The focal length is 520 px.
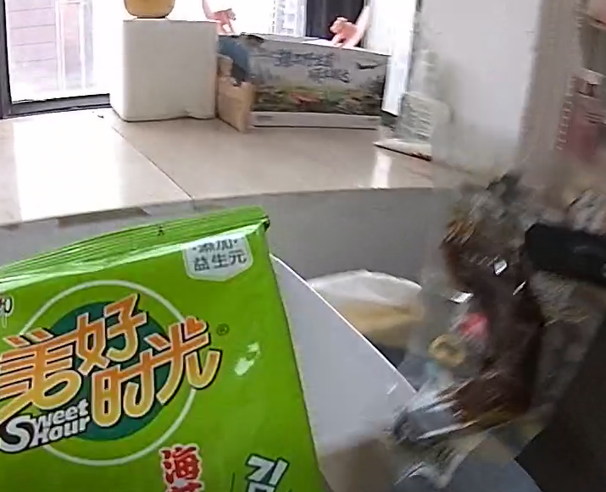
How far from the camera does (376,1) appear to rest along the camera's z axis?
3.469ft

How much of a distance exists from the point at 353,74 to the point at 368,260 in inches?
16.10

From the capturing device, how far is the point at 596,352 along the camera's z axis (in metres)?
1.211

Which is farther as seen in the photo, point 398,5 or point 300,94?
point 398,5

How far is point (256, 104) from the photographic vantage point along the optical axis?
33.37 inches

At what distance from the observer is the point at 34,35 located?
0.842 meters

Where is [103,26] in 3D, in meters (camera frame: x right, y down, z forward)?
(-0.357, -0.449, 0.914)

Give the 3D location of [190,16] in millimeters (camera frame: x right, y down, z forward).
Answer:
(-184, -442, 910)

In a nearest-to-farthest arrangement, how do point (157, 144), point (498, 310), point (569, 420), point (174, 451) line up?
point (174, 451), point (498, 310), point (157, 144), point (569, 420)

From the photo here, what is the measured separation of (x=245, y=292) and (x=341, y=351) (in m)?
0.287

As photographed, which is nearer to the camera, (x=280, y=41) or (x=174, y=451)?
(x=174, y=451)

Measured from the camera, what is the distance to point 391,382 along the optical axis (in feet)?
1.086

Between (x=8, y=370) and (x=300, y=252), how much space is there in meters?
0.543

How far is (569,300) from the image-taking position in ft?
0.566

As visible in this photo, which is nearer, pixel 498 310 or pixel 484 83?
pixel 498 310

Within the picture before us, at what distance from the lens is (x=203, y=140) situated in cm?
75.3

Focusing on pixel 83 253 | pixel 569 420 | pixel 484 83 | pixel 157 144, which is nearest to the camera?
pixel 83 253

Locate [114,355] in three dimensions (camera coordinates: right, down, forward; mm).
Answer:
(-35, 20, 90)

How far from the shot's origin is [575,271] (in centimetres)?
16.6

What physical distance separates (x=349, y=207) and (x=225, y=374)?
560 mm

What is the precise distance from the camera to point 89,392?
0.086m

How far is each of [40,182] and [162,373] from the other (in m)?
0.527

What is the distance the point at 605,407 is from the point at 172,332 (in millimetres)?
1434
